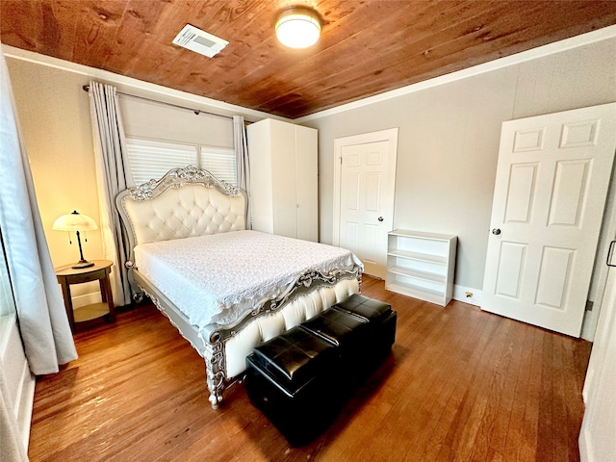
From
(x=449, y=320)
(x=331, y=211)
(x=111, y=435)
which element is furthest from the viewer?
(x=331, y=211)

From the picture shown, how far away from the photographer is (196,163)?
138 inches

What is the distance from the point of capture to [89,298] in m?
2.83

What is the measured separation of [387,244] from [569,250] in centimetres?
178

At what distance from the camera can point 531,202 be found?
2457mm

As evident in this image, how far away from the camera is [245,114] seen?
3961mm

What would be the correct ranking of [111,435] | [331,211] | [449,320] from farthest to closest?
[331,211], [449,320], [111,435]

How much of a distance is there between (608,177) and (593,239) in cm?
52

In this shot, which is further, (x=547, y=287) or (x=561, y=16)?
(x=547, y=287)

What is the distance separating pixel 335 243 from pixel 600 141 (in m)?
3.16

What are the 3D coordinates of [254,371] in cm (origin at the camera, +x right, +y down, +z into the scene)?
(-32, 85, 153)

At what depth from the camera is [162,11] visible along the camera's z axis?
179cm

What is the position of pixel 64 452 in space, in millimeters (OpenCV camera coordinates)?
(-1289, 1176, 1344)

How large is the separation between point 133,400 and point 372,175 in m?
3.55

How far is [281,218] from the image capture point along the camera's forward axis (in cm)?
394

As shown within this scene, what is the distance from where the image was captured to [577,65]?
218cm

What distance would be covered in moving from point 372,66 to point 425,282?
2.64 m

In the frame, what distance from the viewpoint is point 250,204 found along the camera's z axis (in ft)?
13.3

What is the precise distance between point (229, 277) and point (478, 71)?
322 centimetres

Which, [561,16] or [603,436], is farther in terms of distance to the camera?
[561,16]

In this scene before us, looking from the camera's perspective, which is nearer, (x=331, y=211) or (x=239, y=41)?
(x=239, y=41)

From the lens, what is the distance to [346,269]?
249 cm

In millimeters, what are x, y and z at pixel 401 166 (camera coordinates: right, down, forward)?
(1269, -879, 3428)
